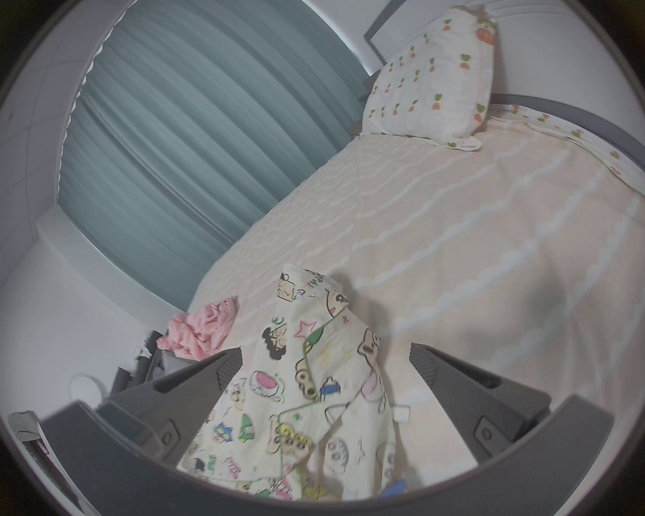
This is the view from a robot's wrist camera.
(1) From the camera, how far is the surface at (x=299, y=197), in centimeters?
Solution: roughly 81.3 centimeters
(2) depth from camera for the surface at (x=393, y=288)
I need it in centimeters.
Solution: roughly 21.9 centimeters
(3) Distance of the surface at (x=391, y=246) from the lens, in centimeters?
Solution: roughly 26.4 centimeters
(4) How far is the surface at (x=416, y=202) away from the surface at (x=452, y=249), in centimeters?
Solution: roughly 12.4 centimeters
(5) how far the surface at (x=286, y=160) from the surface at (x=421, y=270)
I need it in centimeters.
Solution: roughly 129.3 centimeters
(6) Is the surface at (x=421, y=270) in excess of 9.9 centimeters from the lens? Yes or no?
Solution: yes
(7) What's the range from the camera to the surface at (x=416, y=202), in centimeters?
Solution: roughly 28.2 centimeters
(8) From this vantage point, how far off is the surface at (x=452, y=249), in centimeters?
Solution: roughly 19.1 centimeters
